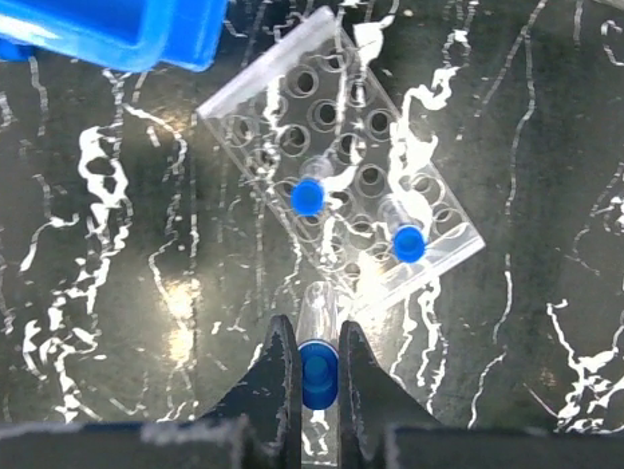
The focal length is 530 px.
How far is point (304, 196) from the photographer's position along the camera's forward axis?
20.0cm

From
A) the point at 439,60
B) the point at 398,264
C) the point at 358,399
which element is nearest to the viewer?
the point at 358,399

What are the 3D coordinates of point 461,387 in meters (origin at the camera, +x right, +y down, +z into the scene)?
(0.090, 0.092, 0.308)

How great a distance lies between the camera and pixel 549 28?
10.15 inches

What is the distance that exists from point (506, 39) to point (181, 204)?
190 mm

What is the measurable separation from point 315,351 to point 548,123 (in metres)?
0.206

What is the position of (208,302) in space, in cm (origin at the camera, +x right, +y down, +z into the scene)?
(-6.1, 4.0, 30.9)

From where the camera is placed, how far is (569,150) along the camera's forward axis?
270 mm

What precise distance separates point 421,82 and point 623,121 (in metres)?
0.105

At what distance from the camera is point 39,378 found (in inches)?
13.04

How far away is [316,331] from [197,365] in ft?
0.672

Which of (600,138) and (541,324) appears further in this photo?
(541,324)

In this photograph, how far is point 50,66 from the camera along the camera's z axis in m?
0.284

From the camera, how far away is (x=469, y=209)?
0.282 meters

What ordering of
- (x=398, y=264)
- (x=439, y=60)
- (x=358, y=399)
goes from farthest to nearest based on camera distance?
(x=398, y=264) > (x=439, y=60) > (x=358, y=399)

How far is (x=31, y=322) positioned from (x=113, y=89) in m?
0.151

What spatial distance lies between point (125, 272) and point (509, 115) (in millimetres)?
230

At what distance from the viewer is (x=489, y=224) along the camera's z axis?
0.928 feet

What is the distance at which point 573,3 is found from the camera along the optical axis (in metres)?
0.254

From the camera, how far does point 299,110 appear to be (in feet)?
0.909

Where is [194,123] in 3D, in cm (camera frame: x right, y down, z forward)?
(-6.2, -5.8, 28.4)

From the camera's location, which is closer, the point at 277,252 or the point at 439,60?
the point at 439,60
